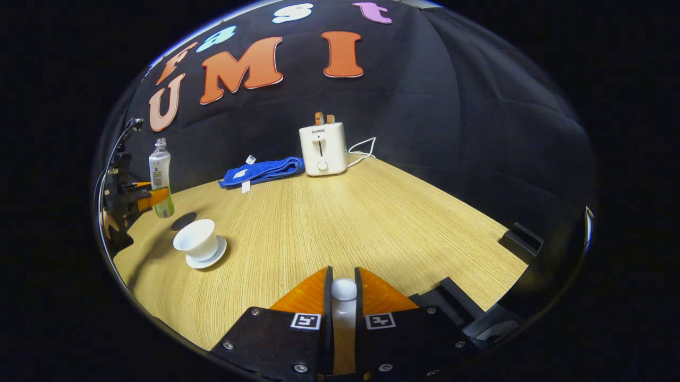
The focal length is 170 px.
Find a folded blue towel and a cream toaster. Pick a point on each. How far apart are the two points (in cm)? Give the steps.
Folded blue towel: pixel (263, 171), depth ~ 55.3 cm
Cream toaster: pixel (322, 149), depth ~ 48.3 cm
Gap in the image plane ~ 22.6 cm
Depth gap = 55.3 - 48.3 = 7.0 cm
Distance = sqrt(gap in the image plane**2 + depth gap**2) = sqrt(22.6**2 + 7.0**2) = 23.7 cm
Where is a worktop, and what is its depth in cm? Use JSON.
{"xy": [345, 212], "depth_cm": 31.1}
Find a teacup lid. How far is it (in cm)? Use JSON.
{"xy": [343, 291], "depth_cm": 10.9}
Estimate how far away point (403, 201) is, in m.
0.32
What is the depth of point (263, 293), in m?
0.15
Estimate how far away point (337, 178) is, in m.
0.49
